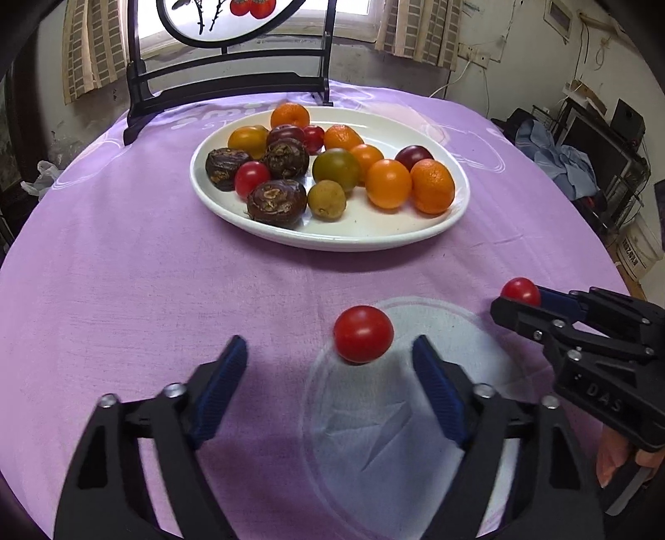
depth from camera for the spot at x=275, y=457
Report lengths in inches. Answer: ~3.8 in.
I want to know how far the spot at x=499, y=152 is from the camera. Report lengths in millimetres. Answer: ~348 mm.
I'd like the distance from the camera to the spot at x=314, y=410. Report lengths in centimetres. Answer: ~11.5 cm.
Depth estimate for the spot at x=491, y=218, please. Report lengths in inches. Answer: ~9.1 in.
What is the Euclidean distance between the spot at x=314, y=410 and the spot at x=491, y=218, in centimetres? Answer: ~25.1 cm.
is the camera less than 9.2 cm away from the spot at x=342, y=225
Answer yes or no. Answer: No.
